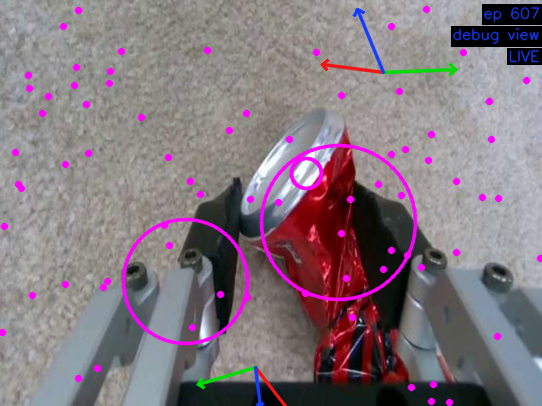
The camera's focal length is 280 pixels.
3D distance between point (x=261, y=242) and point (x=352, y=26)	141 mm
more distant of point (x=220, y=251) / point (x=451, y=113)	point (x=451, y=113)
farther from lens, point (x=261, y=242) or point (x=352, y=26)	point (x=352, y=26)
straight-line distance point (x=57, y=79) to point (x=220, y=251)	108 mm
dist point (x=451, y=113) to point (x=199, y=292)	229 mm
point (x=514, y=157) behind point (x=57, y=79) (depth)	113 mm
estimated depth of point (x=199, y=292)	79 mm
